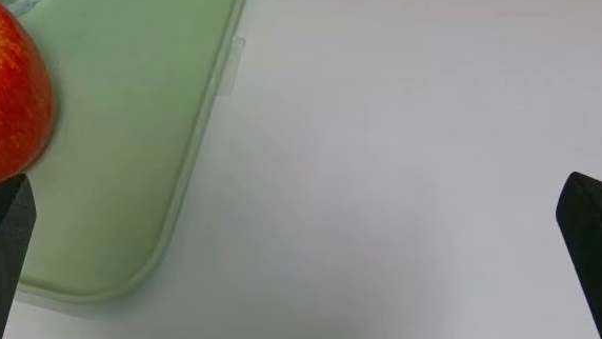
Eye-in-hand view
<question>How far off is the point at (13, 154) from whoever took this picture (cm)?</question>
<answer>Approx. 27 centimetres</answer>
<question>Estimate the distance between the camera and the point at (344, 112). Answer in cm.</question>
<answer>Approx. 30 centimetres</answer>
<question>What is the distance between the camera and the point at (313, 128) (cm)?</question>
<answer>Approx. 30 centimetres</answer>
